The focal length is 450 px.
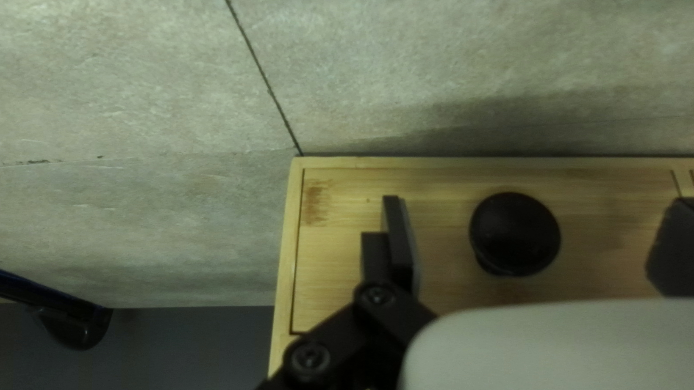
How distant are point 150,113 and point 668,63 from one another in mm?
186

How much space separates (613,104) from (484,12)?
0.235 ft

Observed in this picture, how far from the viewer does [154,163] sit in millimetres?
217

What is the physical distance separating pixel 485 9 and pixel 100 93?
0.456 feet

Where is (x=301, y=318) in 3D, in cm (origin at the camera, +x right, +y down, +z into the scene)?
(-1.7, 4.6, 16.8)

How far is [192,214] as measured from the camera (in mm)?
271

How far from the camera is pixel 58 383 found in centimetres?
52.8

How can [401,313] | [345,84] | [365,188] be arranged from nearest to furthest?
[401,313], [345,84], [365,188]

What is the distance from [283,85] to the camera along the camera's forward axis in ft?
0.54

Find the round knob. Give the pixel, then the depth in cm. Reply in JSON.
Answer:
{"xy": [515, 234], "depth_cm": 15.7}

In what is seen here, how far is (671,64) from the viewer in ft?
0.49

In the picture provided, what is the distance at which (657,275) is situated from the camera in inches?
5.90

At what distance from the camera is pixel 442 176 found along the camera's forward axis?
0.19 metres

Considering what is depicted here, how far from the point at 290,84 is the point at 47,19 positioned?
7.7 cm

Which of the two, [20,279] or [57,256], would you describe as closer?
[57,256]

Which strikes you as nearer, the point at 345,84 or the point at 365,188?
the point at 345,84

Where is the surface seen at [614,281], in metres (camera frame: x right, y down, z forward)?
(0.099, 0.032, 0.169)

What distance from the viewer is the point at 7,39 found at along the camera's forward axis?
146 millimetres
